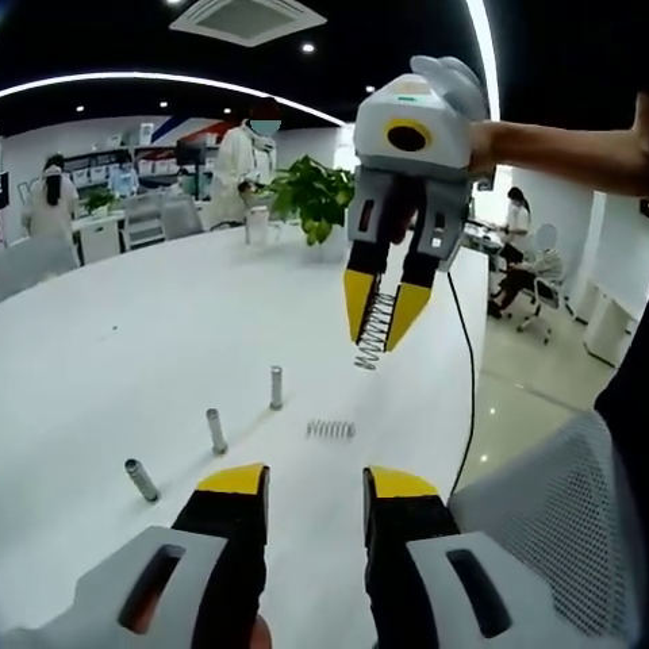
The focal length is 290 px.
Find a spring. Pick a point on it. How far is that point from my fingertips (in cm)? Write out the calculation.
Where the fingertips would meet: at (329, 472), depth ≈ 11.6 cm
Spring: at (318, 426), depth ≈ 32.0 cm
Forward = object depth − fingertip depth = 32.0 − 11.6 = 20.4 cm
Right of the fingertips ≈ -0.7 cm
Down from the fingertips ≈ 4.3 cm
Total distance = √(forward² + right² + down²) = √(20.4² + (-0.7)² + 4.3²) = 20.9 cm
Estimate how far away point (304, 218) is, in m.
0.785
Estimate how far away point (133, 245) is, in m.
2.360
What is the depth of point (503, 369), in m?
1.957
